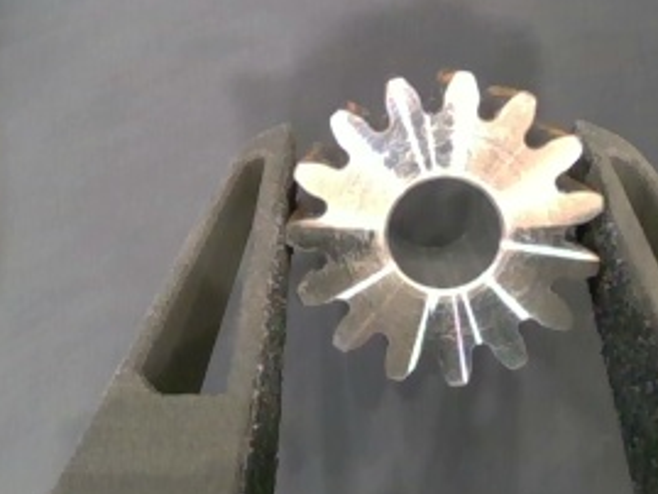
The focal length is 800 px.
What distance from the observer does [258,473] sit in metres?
0.077

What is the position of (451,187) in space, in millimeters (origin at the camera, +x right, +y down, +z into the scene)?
(16, -8, 102)

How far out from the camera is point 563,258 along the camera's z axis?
0.100 m

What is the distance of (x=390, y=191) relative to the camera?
0.101m

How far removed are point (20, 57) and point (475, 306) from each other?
11.1cm

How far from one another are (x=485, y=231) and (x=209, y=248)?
3.5 cm

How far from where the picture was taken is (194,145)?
0.162m

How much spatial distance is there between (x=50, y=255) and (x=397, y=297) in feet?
0.311

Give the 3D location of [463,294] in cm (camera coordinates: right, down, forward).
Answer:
(1.7, 0.6, 10.2)

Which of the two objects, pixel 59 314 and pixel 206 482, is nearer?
pixel 206 482

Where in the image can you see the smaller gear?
(443, 228)

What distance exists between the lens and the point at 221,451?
0.234ft

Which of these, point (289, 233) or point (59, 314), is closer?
point (289, 233)

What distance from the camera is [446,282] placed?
0.337 ft

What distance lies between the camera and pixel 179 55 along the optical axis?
159 mm

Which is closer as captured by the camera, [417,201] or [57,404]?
[417,201]

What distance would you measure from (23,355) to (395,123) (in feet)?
0.366

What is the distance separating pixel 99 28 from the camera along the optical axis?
159mm
